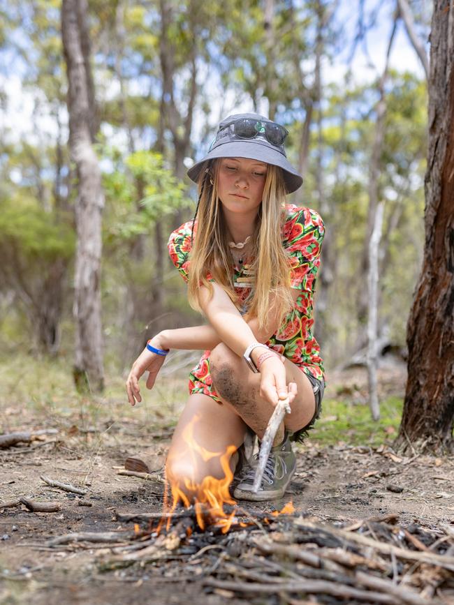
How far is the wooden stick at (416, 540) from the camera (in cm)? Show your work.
Edge pixels: (402, 530), (427, 551)
True span ≈ 10.1 cm
Apparent span = √((427 - 402)² + (551 - 530)²) = 33 px
Focal length ≈ 590 px
Depth = focal length · true span / apparent span = 590 · 10.1 / 33 = 180.6 cm
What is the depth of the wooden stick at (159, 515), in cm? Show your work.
Edge pixels: (113, 519), (194, 513)
True span ≈ 30.3 cm
Apparent span = √((194 - 113)² + (519 - 513)²) = 81 px
Depth = focal length · true span / apparent span = 590 · 30.3 / 81 = 220.7 cm
